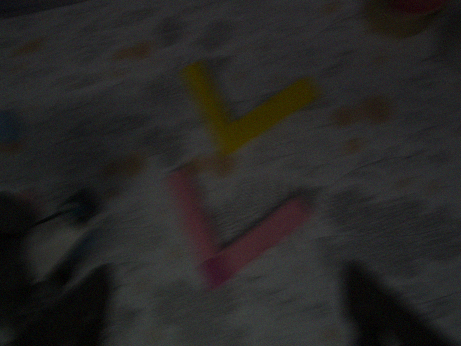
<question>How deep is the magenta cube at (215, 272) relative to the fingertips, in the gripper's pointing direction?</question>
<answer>Close to 13.3cm.</answer>
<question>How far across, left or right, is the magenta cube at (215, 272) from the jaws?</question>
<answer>1.4cm to the left or so.</answer>
